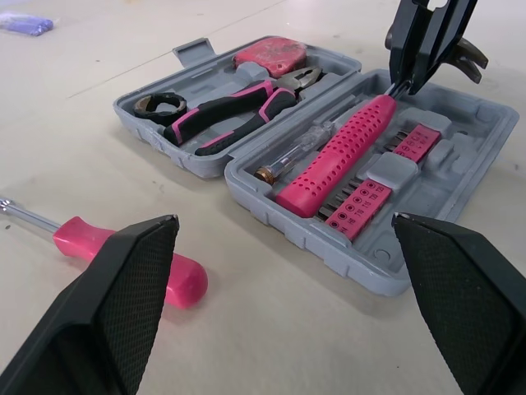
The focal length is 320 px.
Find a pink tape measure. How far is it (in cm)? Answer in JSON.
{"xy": [270, 56], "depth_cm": 30.9}
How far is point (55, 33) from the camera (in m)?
0.444
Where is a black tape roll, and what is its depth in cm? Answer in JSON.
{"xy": [159, 104], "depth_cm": 27.1}
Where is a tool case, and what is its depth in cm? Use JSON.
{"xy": [329, 247], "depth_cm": 15.6}
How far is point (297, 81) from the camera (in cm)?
27.7
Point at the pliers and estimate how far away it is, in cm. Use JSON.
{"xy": [231, 111], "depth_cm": 25.7}
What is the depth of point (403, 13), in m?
0.203
